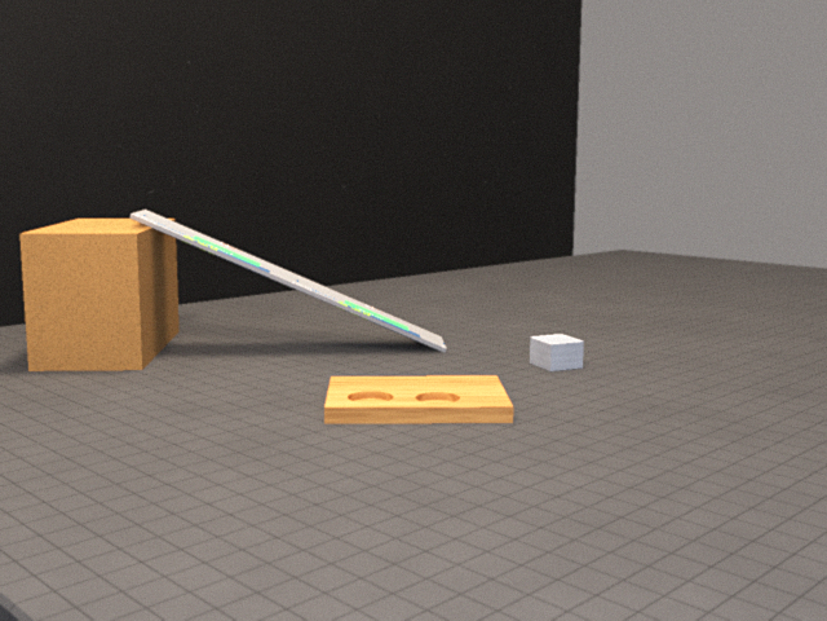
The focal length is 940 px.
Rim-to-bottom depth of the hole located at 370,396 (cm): 0.5cm
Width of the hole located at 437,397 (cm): 2.5cm
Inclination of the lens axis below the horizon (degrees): 10°
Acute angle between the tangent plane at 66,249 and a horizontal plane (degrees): 90°
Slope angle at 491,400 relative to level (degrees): 1°
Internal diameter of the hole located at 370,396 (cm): 2.6cm
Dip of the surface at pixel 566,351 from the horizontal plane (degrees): 90°
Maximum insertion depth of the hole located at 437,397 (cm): 0.5cm
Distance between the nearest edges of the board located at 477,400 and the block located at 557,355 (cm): 6.5cm
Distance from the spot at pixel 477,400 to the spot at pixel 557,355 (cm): 12.8cm
